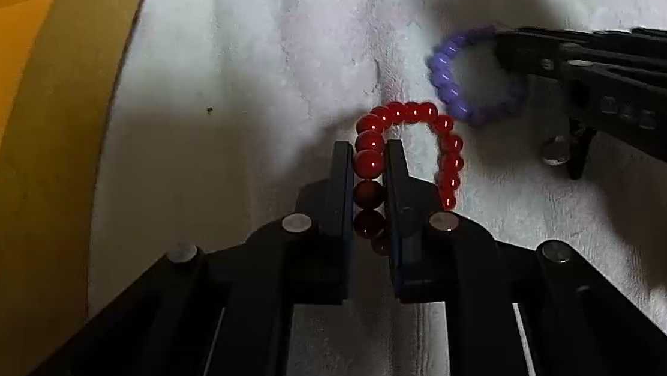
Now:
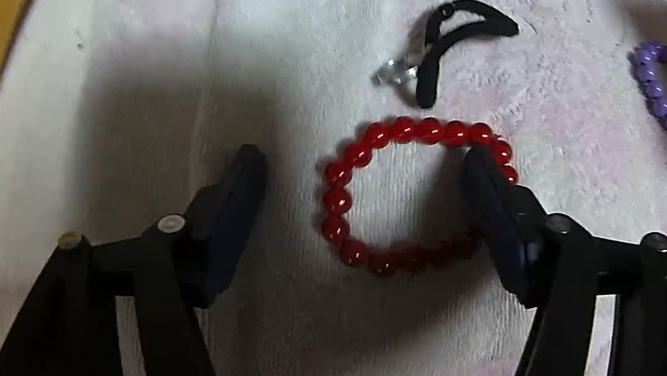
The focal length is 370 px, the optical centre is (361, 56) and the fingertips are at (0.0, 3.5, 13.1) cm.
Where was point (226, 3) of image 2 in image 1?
[396, 85]
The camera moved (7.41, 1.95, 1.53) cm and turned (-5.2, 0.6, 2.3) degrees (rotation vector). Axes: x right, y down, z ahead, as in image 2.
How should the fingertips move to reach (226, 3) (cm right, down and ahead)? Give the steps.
Match in image 1: (396, 85)
Lens distortion: small
Corrected for the turn = (396, 85) rotated by (5.2, -0.6, -2.3) degrees = (392, 50)
Shift in x = 392 − 226 = 166 px
Pixels from centre = 392 − 361 = 31 px
Depth = (focal length × move right − pixels from centre × move ahead) / shift = (370 × 7.41 − 31 × 1.53) / 166 = (2741.7 − 47.43) / 166 = 2694.27 / 166 = 16.2 cm
Right of the camera ≈ -6.2 cm
Down from the camera ≈ -2.5 cm
From the fingertips = (right, down, depth) − fingertips = (-6.2, -2.5, 16.2) − (0.0, 3.5, 13.1) = (-6.2, -6.0, 3.1) cm
Between the fingers? no
